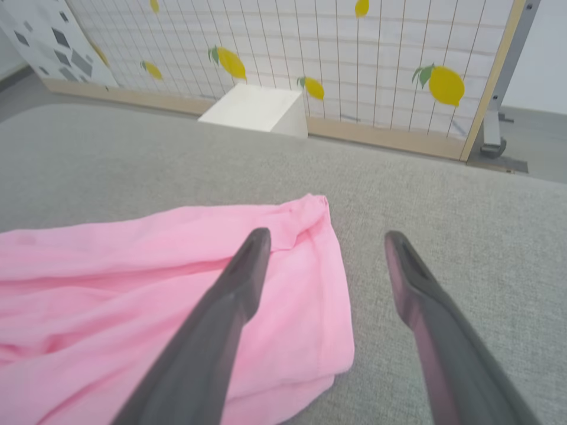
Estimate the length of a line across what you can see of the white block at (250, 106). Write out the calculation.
Real size ~ 25.0 cm
Edge pixels: (216, 101), (305, 115)
Size in pixels = sqrt((305 - 216)**2 + (115 - 101)**2) = 90 px
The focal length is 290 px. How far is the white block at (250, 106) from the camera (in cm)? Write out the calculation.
Depth = focal length * real size / size in pixels = 290 * 25.0 / 90 = 80.6 cm
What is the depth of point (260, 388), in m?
0.145
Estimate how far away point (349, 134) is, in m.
0.858
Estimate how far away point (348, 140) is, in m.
0.874
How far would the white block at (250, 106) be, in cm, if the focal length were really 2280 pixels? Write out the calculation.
Depth = focal length * real size / size in pixels = 2280 * 25.0 / 90 = 633.3 cm
